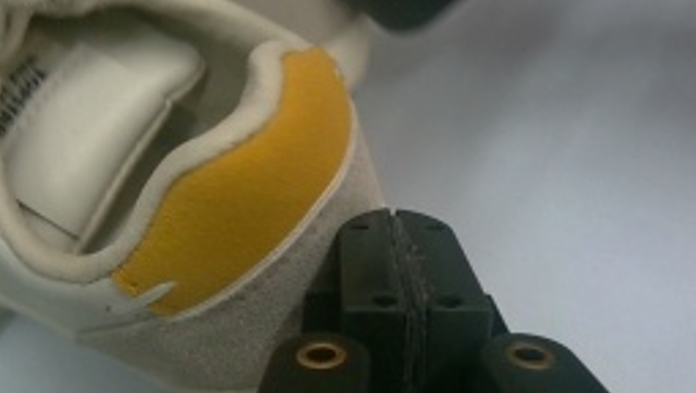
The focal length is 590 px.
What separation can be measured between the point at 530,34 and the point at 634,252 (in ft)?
0.276

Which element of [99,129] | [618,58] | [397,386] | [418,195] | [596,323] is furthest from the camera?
[618,58]

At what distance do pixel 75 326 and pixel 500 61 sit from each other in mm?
155

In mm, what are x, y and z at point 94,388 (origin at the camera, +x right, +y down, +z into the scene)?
(-62, 47, 138)

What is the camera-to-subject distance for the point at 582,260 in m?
0.159

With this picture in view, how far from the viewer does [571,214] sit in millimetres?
166

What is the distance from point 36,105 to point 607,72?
0.551ft

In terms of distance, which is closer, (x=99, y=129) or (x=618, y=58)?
(x=99, y=129)

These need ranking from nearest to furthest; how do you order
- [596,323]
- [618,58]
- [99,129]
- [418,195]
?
[99,129] < [596,323] < [418,195] < [618,58]

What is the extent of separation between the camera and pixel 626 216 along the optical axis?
0.545 ft

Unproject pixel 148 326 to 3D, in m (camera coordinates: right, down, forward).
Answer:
(-0.034, 0.022, 0.099)

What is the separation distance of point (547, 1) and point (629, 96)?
0.157 ft

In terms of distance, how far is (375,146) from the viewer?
178 mm

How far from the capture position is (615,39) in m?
0.204

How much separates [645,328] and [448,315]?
0.098m

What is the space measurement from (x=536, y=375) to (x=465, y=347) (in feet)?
0.035

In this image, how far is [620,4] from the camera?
213 mm

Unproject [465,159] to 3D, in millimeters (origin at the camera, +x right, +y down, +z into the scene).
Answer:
(34, -10, 176)

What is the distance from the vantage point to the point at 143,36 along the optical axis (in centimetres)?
10.7

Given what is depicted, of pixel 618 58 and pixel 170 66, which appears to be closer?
pixel 170 66

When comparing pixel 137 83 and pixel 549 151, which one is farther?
pixel 549 151

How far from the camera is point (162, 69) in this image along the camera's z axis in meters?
0.106

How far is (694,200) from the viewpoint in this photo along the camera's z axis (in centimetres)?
16.9
